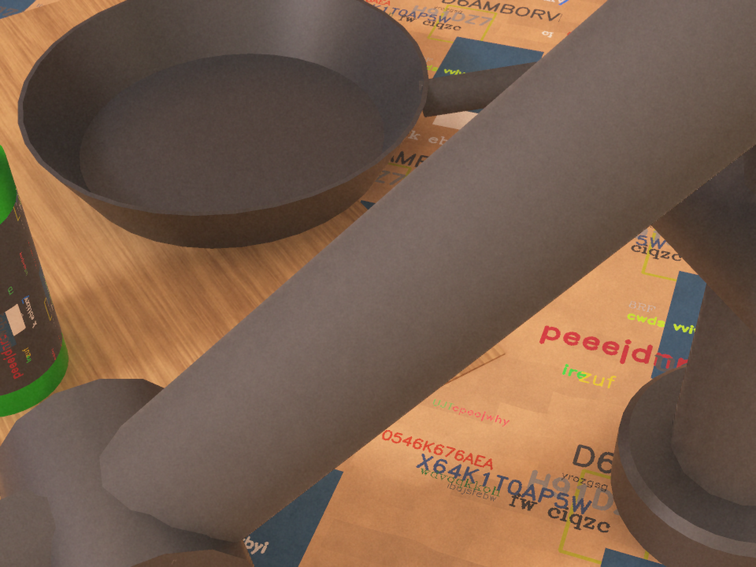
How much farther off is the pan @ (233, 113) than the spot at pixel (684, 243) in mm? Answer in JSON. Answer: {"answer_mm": 312}
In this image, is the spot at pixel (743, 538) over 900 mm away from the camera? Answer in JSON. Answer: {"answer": false}
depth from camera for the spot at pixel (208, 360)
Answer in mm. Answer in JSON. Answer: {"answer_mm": 397}
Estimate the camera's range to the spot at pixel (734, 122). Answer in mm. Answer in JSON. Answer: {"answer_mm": 320}
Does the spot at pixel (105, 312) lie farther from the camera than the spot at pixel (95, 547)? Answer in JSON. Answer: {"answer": true}
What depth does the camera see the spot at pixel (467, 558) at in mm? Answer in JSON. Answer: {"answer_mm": 496}
